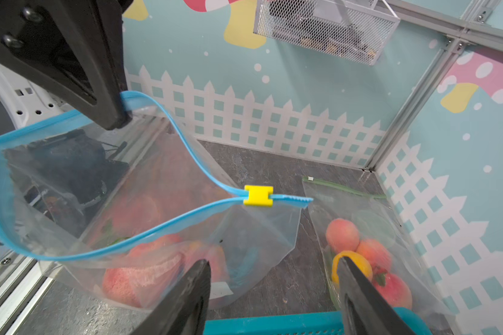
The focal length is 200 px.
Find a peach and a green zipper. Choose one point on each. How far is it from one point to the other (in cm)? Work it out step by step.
Peach: pixel (341, 234), depth: about 43.4 cm
Green zipper: pixel (323, 183), depth: about 58.9 cm
Difference in the image plane: about 8.7 cm
Depth difference = 58.9 - 43.4 = 15.5 cm
Total distance = sqrt(difference in the image plane^2 + depth difference^2) = sqrt(8.7^2 + 15.5^2) = 17.8 cm
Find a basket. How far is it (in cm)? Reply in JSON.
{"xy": [333, 20], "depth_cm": 35.9}
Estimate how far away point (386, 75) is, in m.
0.567
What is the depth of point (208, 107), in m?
0.632
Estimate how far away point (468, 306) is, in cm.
41.3
